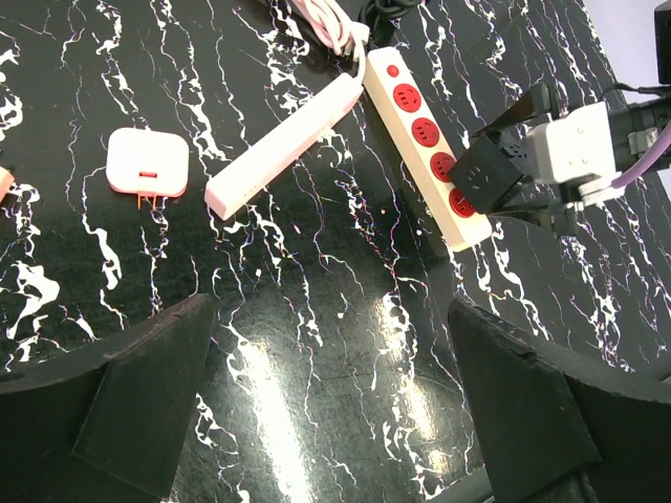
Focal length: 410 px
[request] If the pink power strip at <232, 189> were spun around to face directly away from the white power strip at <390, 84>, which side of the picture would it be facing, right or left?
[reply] left
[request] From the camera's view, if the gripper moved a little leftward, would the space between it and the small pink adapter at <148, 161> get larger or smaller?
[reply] smaller
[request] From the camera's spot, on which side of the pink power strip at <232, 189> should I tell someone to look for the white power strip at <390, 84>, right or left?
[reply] right
